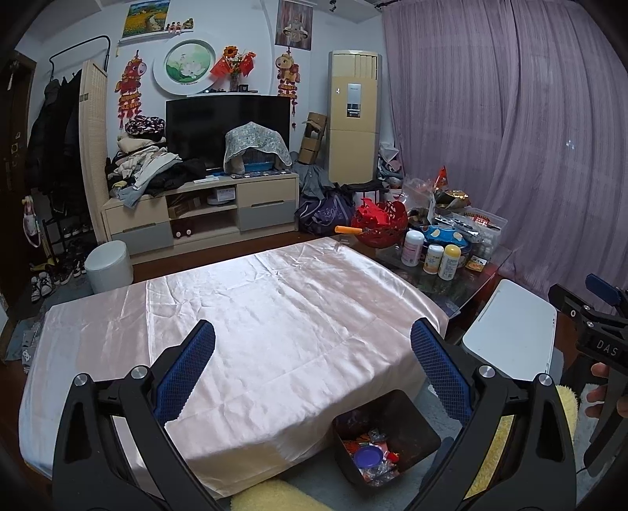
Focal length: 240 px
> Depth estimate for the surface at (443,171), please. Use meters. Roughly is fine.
0.99 m
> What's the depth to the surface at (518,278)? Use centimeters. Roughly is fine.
128 cm
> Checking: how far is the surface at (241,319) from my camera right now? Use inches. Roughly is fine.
19 in
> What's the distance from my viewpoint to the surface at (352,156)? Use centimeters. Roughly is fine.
207 cm
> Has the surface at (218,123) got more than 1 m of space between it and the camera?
Yes
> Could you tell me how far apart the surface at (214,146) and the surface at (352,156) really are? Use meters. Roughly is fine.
1.21 m
